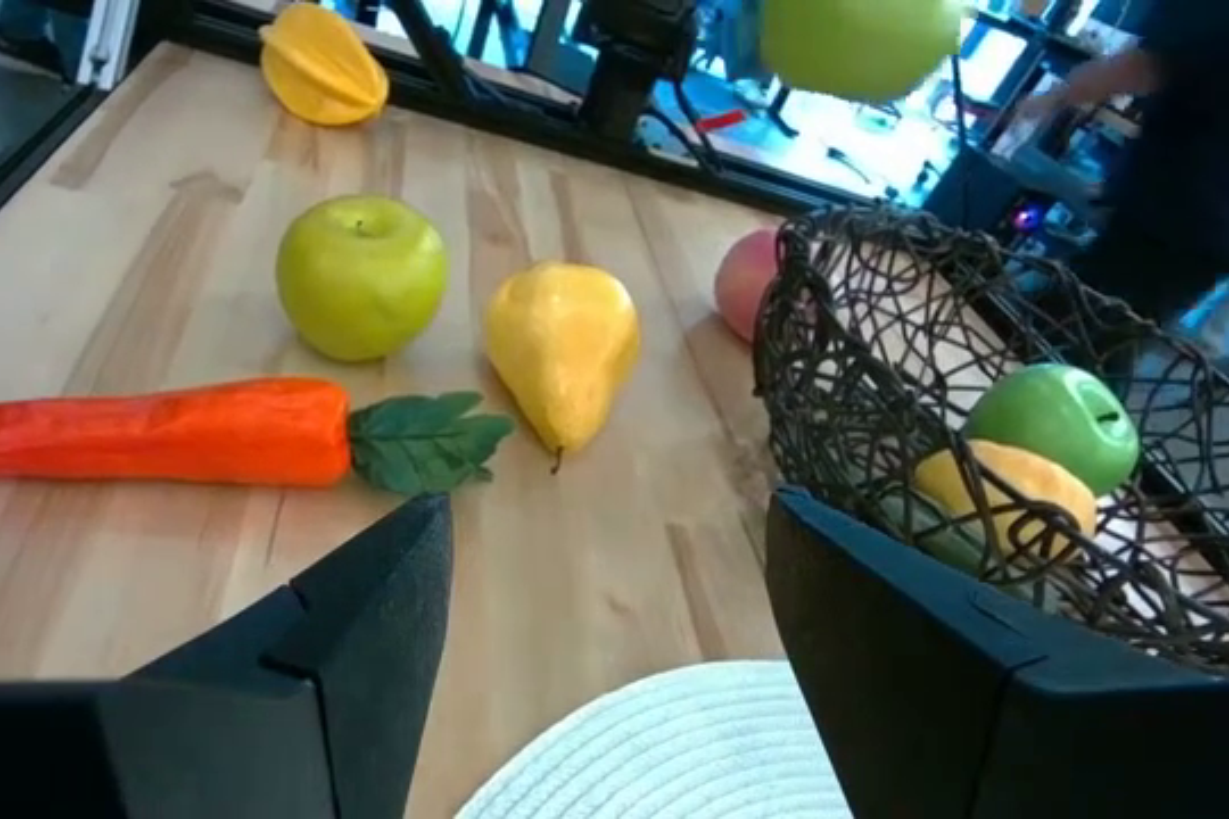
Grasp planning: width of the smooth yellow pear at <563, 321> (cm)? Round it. 7 cm
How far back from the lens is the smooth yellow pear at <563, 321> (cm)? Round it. 34 cm
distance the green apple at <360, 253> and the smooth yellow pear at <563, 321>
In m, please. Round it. 0.09 m
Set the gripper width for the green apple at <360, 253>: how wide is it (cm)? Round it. 7 cm
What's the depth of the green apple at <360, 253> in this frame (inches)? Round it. 12 in
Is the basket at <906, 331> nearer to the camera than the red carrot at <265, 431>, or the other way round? the red carrot
